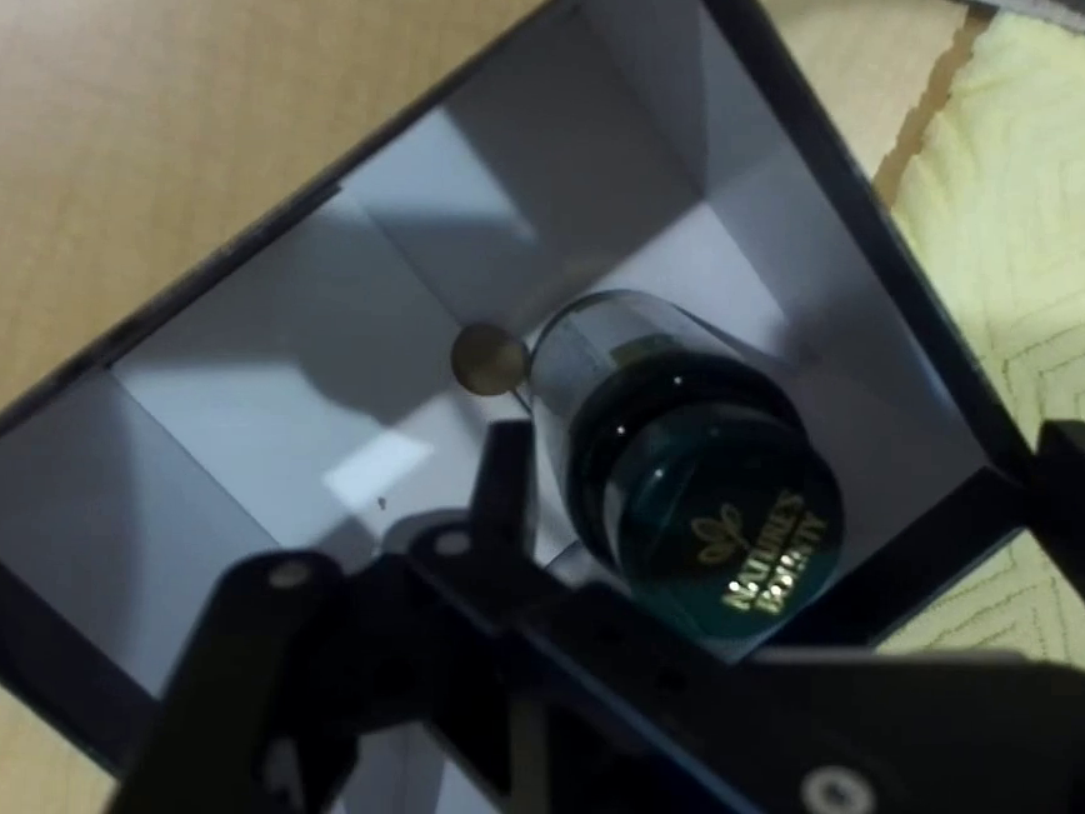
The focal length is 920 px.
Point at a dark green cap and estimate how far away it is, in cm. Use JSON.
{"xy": [725, 513], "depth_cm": 15.5}
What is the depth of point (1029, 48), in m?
0.248
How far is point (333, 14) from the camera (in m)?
0.222
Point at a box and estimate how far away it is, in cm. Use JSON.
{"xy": [619, 156], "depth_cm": 23.9}
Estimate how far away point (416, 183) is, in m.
0.231
